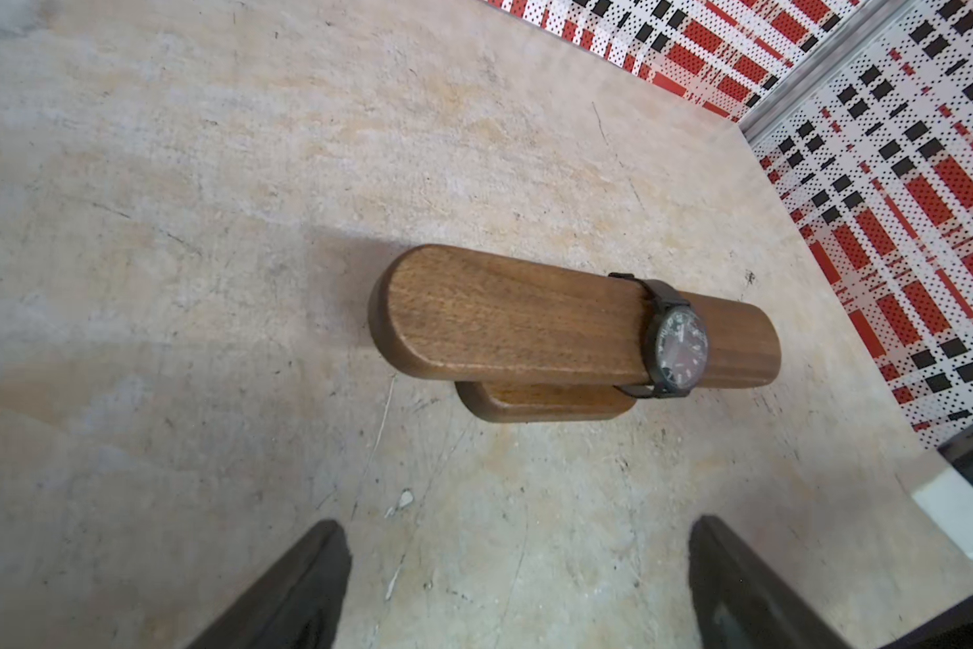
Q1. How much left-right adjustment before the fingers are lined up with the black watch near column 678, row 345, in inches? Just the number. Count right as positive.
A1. 3.2

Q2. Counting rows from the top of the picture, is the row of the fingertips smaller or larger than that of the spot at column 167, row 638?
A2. Smaller

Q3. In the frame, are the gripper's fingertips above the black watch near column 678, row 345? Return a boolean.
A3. False

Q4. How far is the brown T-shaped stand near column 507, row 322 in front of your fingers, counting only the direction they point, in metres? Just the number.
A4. 0.091

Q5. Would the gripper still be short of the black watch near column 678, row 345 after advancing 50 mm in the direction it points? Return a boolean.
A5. True

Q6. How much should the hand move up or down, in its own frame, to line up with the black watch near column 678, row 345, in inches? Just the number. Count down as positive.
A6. 1.4

